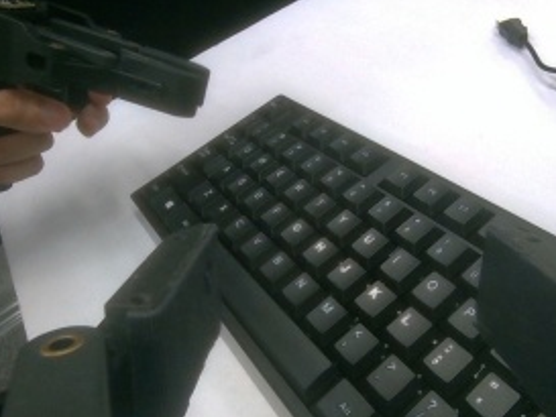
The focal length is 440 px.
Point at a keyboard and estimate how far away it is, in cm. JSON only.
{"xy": [353, 230], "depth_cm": 21.2}
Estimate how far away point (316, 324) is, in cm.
18.3
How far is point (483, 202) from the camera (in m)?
0.20
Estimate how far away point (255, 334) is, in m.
0.19
